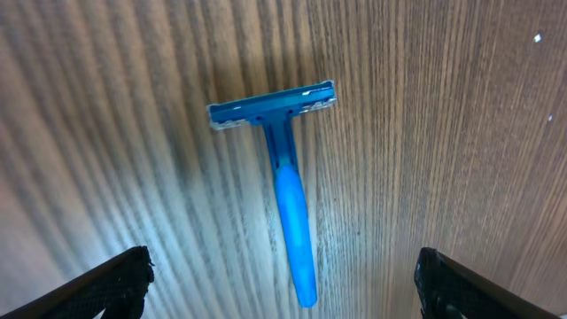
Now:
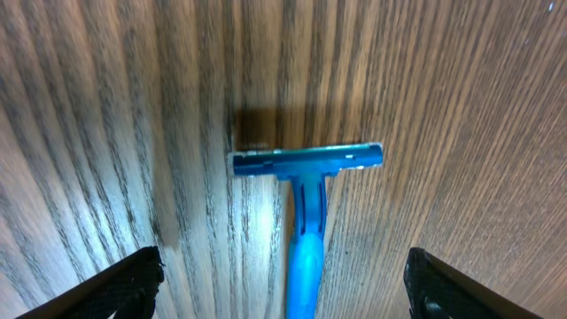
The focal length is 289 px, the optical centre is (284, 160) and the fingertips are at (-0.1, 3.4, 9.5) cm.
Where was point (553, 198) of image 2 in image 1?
[520, 122]
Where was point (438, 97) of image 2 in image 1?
[377, 36]
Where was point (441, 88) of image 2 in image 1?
[378, 27]
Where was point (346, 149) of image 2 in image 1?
[303, 88]
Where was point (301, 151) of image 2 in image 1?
[265, 95]
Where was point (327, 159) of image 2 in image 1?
[286, 97]
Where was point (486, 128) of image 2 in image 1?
[431, 60]
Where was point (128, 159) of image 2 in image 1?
[131, 127]
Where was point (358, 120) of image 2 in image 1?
[312, 67]
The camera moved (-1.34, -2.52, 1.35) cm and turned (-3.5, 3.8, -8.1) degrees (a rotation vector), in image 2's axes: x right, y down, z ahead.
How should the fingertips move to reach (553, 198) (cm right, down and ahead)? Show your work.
In image 1: (520, 122)
Lens distortion: small
Corrected for the turn = (520, 122) rotated by (3.5, -3.8, 8.1) degrees = (495, 137)
Shift in y = 137 - 198 = -61 px
Pixels from centre = 137 - 160 = -23 px
Depth = (focal length * move down - pixels from centre * move ahead) / shift = (289 * (-2.52) - (-23) * 1.35) / (-61) = (-728.28 - (-31.05)) / (-61) = -697.23 / (-61) = 11.4 cm
Right of the camera ~ 10.8 cm
Down from the camera ~ 1.5 cm
From the fingertips = (right, down, depth) - fingertips = (10.8, 1.5, 11.4) - (-0.1, 3.4, 9.5) = (10.9, -1.9, 1.9) cm
Between the fingers? no
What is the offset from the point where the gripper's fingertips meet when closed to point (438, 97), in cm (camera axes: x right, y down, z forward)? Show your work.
In image 1: (377, 36)
Lens distortion: small
Corrected for the turn = (377, 36) rotated by (3.5, -3.8, 8.1) degrees = (376, 31)
Shift in y = 31 - 97 = -66 px
Pixels from centre = 31 - 160 = -129 px
Depth = (focal length * move down - pixels from centre * move ahead) / shift = (289 * (-2.52) - (-129) * 1.35) / (-66) = (-728.28 - (-174.15)) / (-66) = -554.13 / (-66) = 8.4 cm
Right of the camera = (x - centre x) * depth / focal length = (438 - 284) * 8.4 / 289 = 4.5 cm
Down from the camera = (y - centre y) * depth / focal length = (97 - 160) * 8.4 / 289 = -1.8 cm
From the fingertips = (right, down, depth) - fingertips = (4.5, -1.8, 8.4) - (-0.1, 3.4, 9.5) = (4.6, -5.2, -1.1) cm
Between the fingers? no
